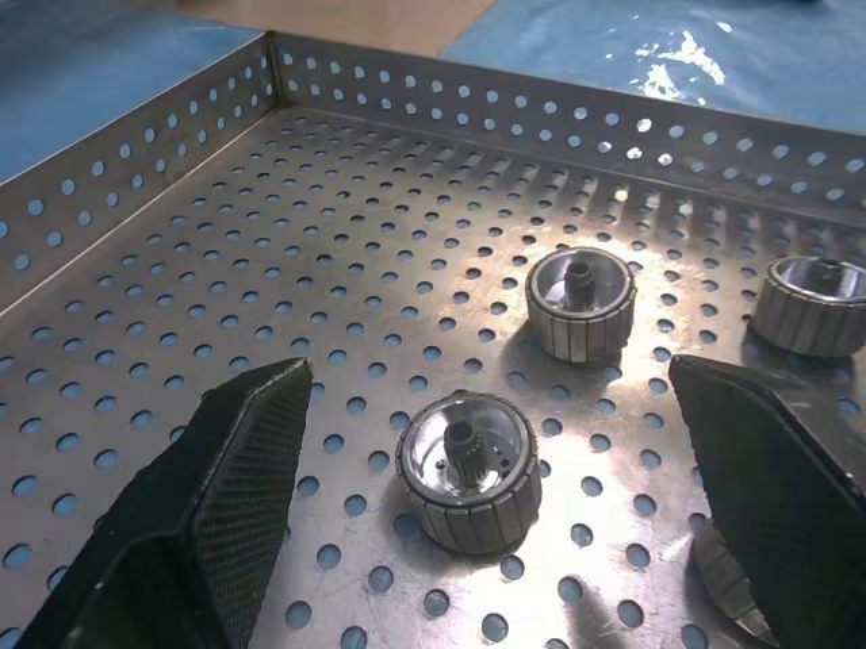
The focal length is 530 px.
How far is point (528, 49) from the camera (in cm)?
39.6
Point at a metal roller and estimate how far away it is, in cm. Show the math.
Pixel: (582, 290)
Opposite edges: (581, 248), (581, 361)
Apparent size = 361 − 248 = 113 px
True size ≈ 4.1 cm
Depth = focal length × true size ÷ apparent size = 530 × 4.1 ÷ 113 = 19.2 cm
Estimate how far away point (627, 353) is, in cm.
19.2
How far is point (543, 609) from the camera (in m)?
0.133
